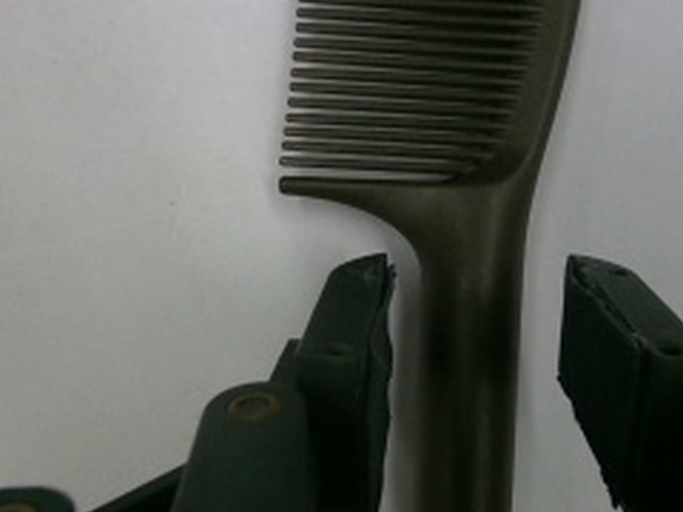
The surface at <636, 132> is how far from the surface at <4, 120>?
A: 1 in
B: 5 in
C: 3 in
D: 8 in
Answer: B
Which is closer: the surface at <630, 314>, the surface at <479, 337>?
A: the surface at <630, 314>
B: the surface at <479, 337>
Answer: A
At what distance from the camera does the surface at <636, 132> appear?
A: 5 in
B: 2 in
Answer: A
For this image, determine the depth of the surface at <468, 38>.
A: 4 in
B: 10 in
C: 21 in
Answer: A
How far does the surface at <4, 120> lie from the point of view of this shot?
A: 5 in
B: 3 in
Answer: A
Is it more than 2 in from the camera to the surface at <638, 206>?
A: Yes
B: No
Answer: A
